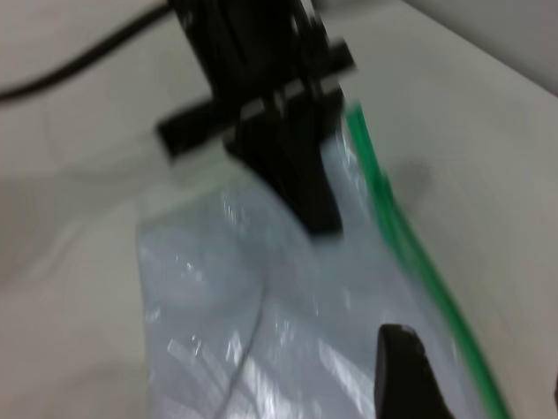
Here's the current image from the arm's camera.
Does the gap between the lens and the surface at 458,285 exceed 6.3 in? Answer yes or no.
Yes
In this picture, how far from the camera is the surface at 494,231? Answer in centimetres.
I'd estimate 40.4 cm.
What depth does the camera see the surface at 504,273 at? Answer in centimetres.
About 38.6 cm from the camera.
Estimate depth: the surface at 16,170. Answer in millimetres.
Approximately 523 mm.
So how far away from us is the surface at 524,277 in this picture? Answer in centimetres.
I'd estimate 38.3 cm.
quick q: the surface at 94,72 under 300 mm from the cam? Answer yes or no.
No
